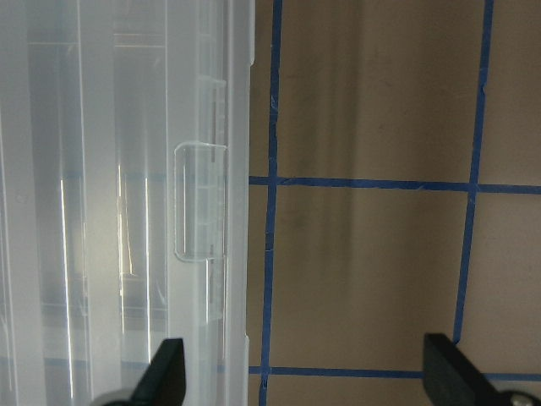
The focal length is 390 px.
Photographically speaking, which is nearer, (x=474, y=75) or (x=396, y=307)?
(x=474, y=75)

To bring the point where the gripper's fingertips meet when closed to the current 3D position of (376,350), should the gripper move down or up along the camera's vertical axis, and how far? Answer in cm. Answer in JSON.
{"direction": "down", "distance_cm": 12.6}

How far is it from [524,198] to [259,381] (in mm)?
394

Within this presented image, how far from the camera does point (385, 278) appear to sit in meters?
0.479

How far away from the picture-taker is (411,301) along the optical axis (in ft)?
1.586

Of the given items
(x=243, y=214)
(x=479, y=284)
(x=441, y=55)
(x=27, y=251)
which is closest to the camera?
(x=243, y=214)

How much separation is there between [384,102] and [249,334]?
32.2 centimetres

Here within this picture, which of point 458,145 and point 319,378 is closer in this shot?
point 458,145

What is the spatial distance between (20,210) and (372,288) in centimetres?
40.4

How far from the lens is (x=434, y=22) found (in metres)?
0.436

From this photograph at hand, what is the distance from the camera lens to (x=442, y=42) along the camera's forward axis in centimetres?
44.0

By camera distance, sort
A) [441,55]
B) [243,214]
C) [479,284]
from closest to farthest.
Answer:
[243,214] → [441,55] → [479,284]

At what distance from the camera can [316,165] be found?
0.460 metres

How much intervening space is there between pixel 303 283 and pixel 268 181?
133 mm

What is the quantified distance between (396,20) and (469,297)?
339mm

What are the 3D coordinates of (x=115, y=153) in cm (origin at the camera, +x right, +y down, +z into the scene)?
(-16.1, -5.2, 40.4)

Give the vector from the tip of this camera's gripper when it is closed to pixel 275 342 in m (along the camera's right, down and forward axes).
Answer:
(-0.007, 0.115, 0.331)

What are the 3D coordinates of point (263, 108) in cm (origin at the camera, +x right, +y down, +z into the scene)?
(-0.9, -11.0, 45.0)

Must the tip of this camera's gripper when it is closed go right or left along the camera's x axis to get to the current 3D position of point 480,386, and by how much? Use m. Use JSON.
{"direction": "right", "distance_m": 0.047}

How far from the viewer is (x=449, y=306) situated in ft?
1.589

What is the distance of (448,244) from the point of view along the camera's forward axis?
1.552 feet

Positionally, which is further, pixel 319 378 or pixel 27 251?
pixel 319 378

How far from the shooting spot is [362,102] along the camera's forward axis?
0.449 m

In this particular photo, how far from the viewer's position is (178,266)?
0.371 metres

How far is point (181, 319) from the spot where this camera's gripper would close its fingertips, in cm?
22.8

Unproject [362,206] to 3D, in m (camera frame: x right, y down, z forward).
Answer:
(0.108, 0.003, 0.467)

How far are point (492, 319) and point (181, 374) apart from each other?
0.469m
